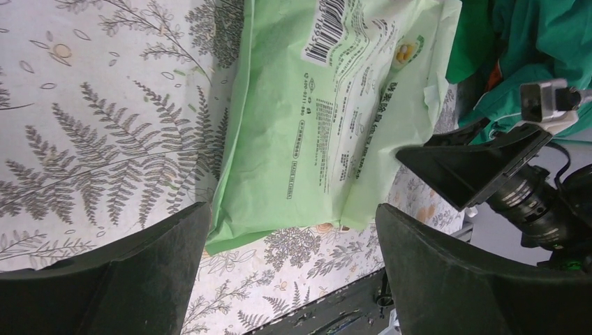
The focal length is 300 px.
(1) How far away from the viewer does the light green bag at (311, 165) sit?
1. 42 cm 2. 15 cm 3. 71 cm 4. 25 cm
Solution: 4. 25 cm
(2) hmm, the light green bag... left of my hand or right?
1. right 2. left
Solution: 1. right
